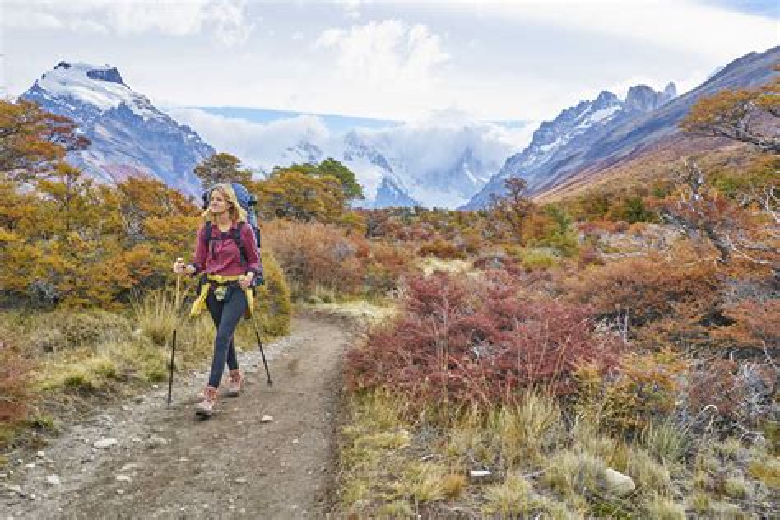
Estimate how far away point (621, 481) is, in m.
3.242
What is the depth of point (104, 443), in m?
4.148
